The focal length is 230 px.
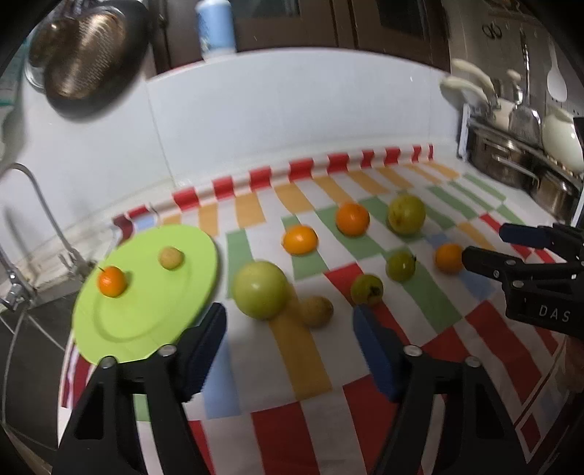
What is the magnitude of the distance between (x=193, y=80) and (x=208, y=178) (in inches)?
6.98

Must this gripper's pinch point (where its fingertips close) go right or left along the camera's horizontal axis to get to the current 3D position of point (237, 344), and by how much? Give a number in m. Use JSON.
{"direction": "left", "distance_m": 0.043}

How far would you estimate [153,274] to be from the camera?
244 mm

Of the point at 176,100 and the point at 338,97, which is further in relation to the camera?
the point at 338,97

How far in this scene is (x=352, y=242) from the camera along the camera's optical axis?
0.831 feet

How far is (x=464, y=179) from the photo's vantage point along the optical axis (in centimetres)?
34.6

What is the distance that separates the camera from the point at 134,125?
0.871 feet

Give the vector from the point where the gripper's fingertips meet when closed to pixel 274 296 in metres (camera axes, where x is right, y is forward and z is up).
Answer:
(-0.012, 0.045, -0.003)

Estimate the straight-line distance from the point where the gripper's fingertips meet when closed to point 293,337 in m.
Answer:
0.057

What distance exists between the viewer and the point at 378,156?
41.0 cm

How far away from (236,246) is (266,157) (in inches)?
7.64

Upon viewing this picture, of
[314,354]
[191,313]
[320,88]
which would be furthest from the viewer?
[320,88]

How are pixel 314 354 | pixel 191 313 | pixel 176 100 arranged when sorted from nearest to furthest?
pixel 314 354 < pixel 191 313 < pixel 176 100

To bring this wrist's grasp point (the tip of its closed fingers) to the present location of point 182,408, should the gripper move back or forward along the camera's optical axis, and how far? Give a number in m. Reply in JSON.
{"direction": "back", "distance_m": 0.083}

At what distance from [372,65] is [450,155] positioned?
0.350m

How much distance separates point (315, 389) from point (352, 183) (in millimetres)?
333

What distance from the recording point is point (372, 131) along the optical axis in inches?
15.77

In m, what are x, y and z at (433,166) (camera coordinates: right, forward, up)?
(0.331, 0.414, 0.188)

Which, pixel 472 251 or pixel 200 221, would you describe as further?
pixel 200 221

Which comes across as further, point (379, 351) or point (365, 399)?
point (365, 399)

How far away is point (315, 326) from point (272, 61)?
385 millimetres

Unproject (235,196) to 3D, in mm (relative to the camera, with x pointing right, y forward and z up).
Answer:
(-94, 383, 92)

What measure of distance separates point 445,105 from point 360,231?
0.498m

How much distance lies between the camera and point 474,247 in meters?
0.119

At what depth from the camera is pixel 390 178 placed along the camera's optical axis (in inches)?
14.98

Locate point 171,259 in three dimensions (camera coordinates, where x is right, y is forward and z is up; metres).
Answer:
(-0.137, 0.236, -0.014)

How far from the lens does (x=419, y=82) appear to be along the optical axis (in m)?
0.340
